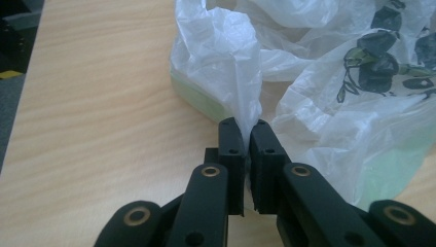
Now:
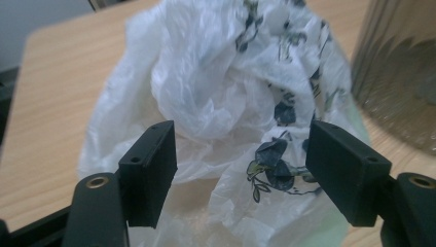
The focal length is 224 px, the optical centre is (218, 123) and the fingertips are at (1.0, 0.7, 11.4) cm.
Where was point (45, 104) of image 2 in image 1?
[77, 20]
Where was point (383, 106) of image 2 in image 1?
out of view
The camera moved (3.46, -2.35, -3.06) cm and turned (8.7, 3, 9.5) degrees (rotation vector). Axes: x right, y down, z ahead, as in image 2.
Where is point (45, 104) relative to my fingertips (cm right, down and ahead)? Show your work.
Same point in image 1: (77, 20)
Lens distortion: small
Corrected for the turn = (77, 20) rotated by (-8.7, -3, -9.5) degrees = (55, 80)
Parallax in y = 80 - 104 = -24 px
Pixels from centre = 80 - 123 = -43 px
Depth = (focal length × move down - pixels from centre × move ahead) / parallax = (224 × (-2.35) - (-43) × (-3.06)) / (-24) = (-526.4 - 131.58) / (-24) = -657.98 / (-24) = 27.4 cm
Right of the camera ≈ -21.4 cm
Down from the camera ≈ -2.4 cm
Offset = (right, down, depth) - fingertips = (-21.4, -2.4, 27.4) - (1.0, 0.7, 11.4) = (-22.4, -3.1, 16.0) cm
If I closed now, would that point be between the fingertips? no
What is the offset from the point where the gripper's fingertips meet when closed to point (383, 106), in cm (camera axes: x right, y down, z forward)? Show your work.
Same point in image 1: out of view, so can't triangulate
Estimated depth ≈ 20.7 cm
Right of the camera ≈ 15.4 cm
Down from the camera ≈ -1.6 cm
Offset = (right, down, depth) - fingertips = (15.4, -1.6, 20.7) - (1.0, 0.7, 11.4) = (14.4, -2.3, 9.3) cm
If I closed now, would that point be between the fingertips? no
